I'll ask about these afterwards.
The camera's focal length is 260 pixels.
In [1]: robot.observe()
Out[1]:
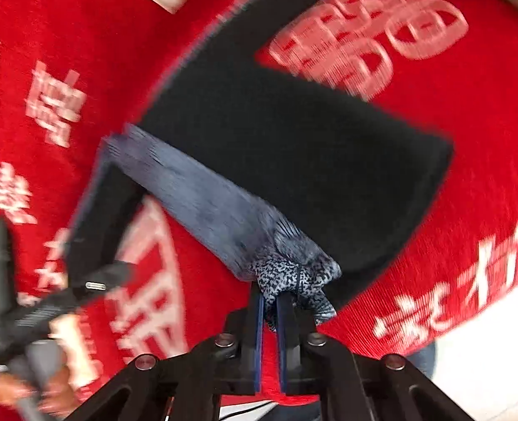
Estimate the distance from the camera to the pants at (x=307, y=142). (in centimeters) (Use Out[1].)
~17.0 centimetres

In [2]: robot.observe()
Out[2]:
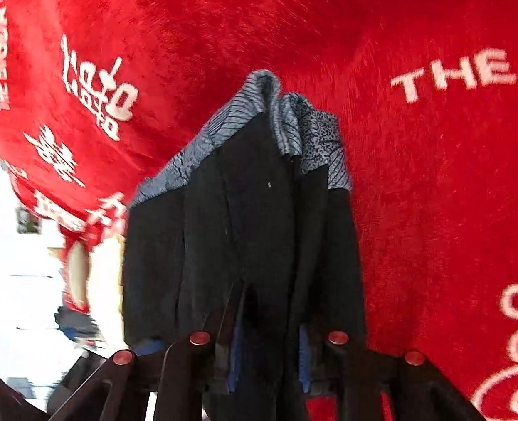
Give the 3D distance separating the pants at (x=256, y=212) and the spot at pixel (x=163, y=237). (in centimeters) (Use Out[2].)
~12.6 centimetres

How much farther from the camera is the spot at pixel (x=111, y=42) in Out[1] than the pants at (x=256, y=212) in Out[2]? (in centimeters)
20.9 centimetres

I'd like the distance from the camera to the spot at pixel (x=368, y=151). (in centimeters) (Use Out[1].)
~14.5 centimetres

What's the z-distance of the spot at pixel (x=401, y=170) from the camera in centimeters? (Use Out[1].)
~13.5 centimetres

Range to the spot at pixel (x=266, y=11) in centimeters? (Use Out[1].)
~25.5 centimetres

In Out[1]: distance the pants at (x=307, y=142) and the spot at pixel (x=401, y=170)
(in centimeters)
~6.7 centimetres

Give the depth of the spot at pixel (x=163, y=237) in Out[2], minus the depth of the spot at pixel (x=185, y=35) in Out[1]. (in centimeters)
-16.0 centimetres

